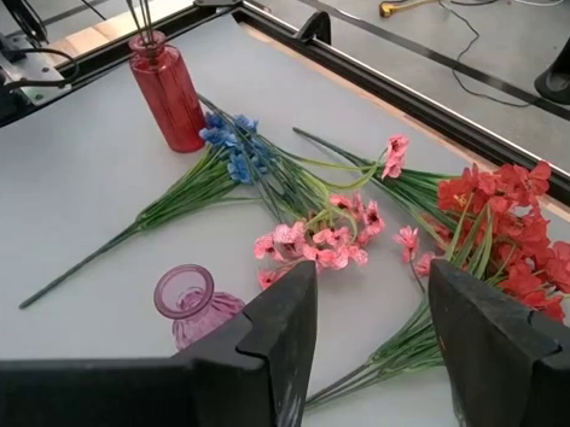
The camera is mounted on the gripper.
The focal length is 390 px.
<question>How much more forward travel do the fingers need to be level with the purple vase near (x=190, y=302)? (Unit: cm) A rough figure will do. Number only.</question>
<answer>12</answer>
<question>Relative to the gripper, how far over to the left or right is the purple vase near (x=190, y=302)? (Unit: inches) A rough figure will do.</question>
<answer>4 to the left</answer>
